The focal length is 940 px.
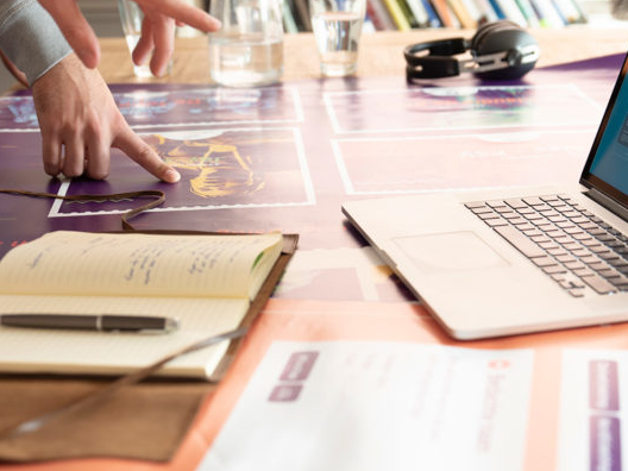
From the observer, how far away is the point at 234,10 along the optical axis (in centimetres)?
142

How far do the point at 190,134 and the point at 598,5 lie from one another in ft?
6.89

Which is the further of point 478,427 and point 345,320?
point 345,320

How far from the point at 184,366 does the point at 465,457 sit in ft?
0.62

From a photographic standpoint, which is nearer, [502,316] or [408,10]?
[502,316]

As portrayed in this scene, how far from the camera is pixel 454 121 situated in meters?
1.25

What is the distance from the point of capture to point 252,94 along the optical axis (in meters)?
1.43

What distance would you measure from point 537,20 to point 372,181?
1859mm

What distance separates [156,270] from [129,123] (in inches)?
25.4

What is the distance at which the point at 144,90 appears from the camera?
149 cm

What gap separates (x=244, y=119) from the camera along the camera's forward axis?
4.26 feet

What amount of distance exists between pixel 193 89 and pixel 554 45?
0.66m

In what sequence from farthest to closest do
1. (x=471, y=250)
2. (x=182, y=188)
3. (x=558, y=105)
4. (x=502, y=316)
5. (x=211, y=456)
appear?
(x=558, y=105) > (x=182, y=188) > (x=471, y=250) > (x=502, y=316) > (x=211, y=456)

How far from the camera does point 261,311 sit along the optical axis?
0.70 meters

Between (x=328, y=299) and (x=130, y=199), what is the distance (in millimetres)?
345

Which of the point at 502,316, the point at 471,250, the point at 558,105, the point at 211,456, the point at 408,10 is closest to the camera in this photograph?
the point at 211,456

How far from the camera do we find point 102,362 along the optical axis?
0.61 m

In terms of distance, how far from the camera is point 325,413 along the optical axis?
0.56 metres

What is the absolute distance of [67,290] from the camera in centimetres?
72

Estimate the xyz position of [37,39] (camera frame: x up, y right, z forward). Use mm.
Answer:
(224, -314, 1111)

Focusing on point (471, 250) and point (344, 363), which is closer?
point (344, 363)

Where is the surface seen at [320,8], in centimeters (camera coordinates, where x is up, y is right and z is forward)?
(37, 1, 152)

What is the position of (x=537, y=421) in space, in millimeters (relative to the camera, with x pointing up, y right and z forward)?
(-107, 128, 537)
